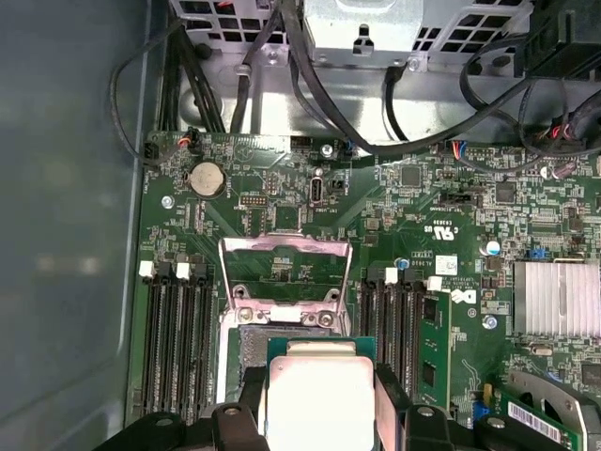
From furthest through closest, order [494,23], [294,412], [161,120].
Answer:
[161,120], [494,23], [294,412]

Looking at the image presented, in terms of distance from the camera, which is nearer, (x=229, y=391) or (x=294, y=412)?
(x=294, y=412)

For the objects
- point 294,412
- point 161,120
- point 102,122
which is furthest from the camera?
point 161,120

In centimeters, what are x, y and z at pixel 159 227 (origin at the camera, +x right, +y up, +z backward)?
(-8.3, 0.1, -22.3)

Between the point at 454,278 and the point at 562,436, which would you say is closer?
the point at 562,436

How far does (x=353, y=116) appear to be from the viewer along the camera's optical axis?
244 mm

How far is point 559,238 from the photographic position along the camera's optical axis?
223mm

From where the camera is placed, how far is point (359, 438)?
0.463 feet

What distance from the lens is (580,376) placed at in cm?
21.6

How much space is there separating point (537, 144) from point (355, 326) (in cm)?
15.4

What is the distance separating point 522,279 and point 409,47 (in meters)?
0.147

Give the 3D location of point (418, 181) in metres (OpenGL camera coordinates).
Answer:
(0.073, 0.029, -0.226)

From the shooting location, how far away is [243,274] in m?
0.221

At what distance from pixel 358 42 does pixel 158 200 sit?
0.471 ft

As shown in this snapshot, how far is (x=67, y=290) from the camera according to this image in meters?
0.158

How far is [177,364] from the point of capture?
21.4 centimetres

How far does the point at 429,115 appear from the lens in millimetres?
244

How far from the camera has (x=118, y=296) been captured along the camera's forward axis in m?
0.206

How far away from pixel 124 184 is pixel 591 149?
27.5cm

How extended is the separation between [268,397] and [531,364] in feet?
0.549

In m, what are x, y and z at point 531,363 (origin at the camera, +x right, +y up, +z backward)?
(0.137, -0.079, -0.217)

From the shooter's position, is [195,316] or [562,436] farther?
[195,316]

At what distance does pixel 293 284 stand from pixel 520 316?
0.132m
